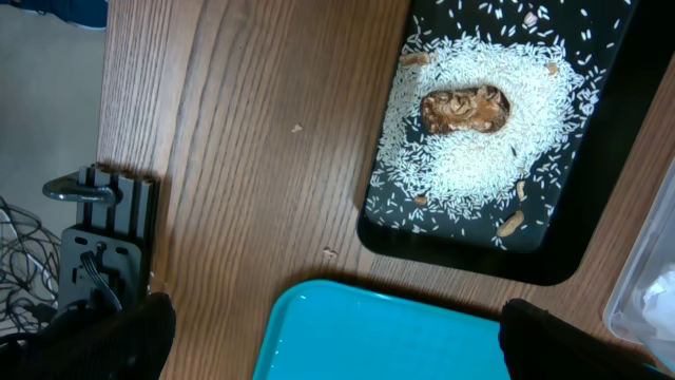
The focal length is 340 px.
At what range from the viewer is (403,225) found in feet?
1.014

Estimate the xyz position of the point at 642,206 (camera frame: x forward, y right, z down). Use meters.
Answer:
(0.300, 0.269, 0.013)

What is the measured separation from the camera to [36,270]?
1.149 meters

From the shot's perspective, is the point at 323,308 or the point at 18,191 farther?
the point at 18,191

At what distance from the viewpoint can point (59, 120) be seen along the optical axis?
1.008m

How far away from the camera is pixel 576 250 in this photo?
293 millimetres

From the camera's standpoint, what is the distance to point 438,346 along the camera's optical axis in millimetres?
343

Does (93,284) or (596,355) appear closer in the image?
(596,355)

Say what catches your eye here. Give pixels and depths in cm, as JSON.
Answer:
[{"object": "metal clamp", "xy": [79, 190], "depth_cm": 28.2}, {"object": "black tray", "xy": [601, 158], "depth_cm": 27.8}]

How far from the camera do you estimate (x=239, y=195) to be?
30.6 cm

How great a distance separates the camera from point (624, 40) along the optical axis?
262mm

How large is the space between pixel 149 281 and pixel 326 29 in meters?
0.284

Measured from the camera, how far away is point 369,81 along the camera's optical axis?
0.277 meters

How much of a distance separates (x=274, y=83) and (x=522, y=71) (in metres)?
0.198

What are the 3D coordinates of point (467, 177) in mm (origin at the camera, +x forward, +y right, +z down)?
(294, 111, -11)

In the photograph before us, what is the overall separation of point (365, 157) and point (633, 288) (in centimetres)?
28.0

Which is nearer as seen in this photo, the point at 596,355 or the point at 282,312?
the point at 596,355

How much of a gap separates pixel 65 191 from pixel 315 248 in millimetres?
214
